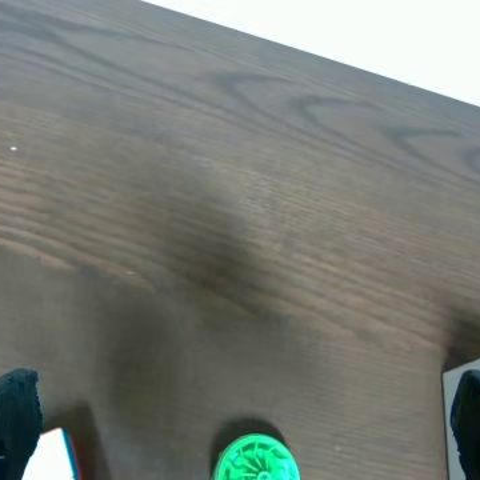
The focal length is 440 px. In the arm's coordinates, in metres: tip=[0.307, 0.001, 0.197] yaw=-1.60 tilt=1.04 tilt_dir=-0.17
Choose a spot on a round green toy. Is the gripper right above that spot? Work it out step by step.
Round green toy: pixel (256, 459)
Spot straight below the gripper: (157, 470)
Offset right in the picture: about 0.056 m
Offset up in the picture: about 0.006 m
Picture right, in the arm's axes = (cos(yaw), sin(yaw)) = (cos(-1.60), sin(-1.60)) = (-0.029, -1.000)
Picture up, in the arm's axes = (-sin(yaw), cos(yaw)) = (1.000, -0.029)
Move = offset right * picture right + offset up * picture up = 0.056 * (-0.029, -1.000) + 0.006 * (1.000, -0.029) = (0.004, -0.056) m
Goal = tip + move = (0.307, 0.001) + (0.004, -0.056) = (0.311, -0.055) m
Length of the move = sqrt(0.004^2 + (-0.056)^2) = 0.056 m
Lined up (within 0.02 m)? 0.056 >= 0.02, so no
